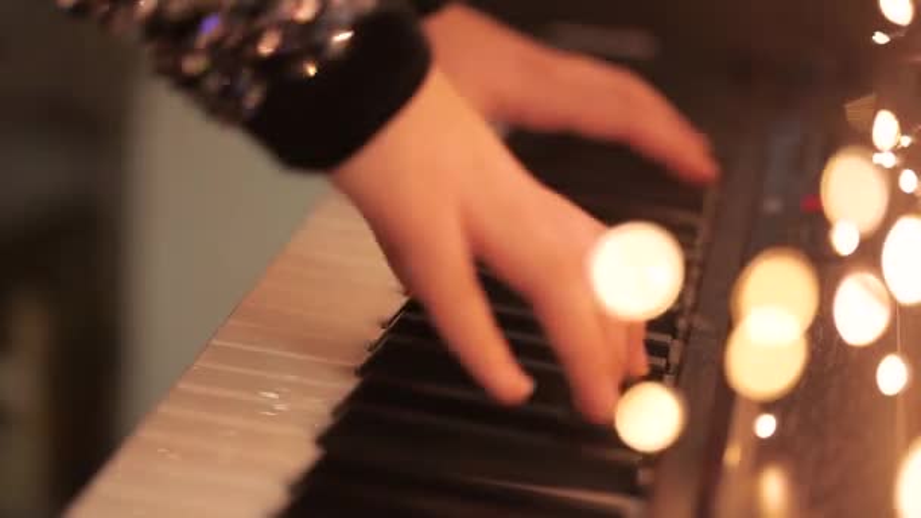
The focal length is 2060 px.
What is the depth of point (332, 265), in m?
0.685
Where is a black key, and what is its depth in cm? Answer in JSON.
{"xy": [471, 450], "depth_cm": 56.6}
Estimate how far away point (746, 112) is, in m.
0.830
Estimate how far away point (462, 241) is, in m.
0.570
